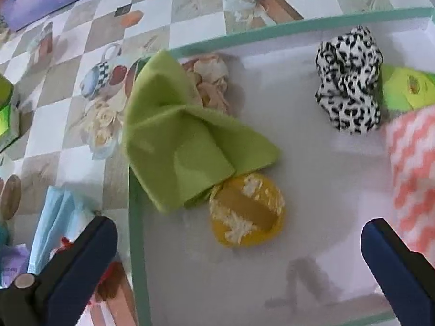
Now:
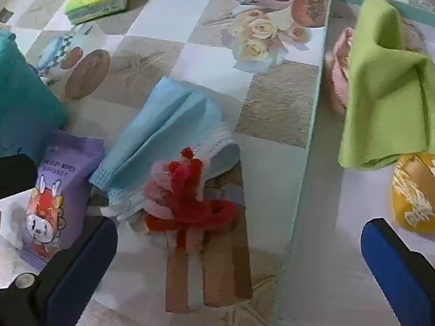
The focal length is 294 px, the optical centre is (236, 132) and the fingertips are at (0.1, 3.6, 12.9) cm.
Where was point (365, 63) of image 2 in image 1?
[129, 142]
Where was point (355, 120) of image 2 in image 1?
[148, 181]
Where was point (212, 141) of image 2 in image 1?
[80, 226]
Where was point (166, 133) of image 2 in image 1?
[57, 229]
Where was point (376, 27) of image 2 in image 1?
[131, 106]
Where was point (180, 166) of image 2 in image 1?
[59, 251]
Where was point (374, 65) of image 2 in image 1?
[137, 139]
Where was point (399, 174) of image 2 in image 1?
[214, 203]
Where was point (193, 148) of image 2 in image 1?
[68, 235]
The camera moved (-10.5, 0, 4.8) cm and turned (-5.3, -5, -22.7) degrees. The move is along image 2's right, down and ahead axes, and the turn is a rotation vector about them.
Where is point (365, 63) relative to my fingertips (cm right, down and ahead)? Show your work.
Match in image 1: (129, 142)
Lens distortion: too large to triangulate
Depth by eye ≈ 12.8 cm
Right of the camera ≈ 6.1 cm
Down from the camera ≈ -3.3 cm
From the fingertips = (right, down, depth) - fingertips = (6.1, -3.3, 12.8) - (0.1, 3.6, 12.9) = (6.0, -6.9, -0.1) cm
Would the fingertips close on that exact spot? no
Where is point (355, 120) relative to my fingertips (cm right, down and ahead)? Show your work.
Match in image 1: (148, 181)
Lens distortion: small
Without the rotation = (148, 181) rotated by (5.3, 5, 22.7) degrees = (169, 122)
Shift in x = 169 - 355 = -186 px
Pixels from centre = 169 - 236 = -67 px
Depth = (focal length * move right - pixels from centre * move ahead) / shift = (294 * (-10.5) - (-67) * 4.8) / (-186) = (-3087 - (-321.6)) / (-186) = -2765.4 / (-186) = 14.9 cm
Right of the camera ≈ 6.4 cm
Down from the camera ≈ -0.7 cm
From the fingertips = (right, down, depth) - fingertips = (6.4, -0.7, 14.9) - (0.1, 3.6, 12.9) = (6.3, -4.3, 2.0) cm
Would the fingertips close on that exact spot? no
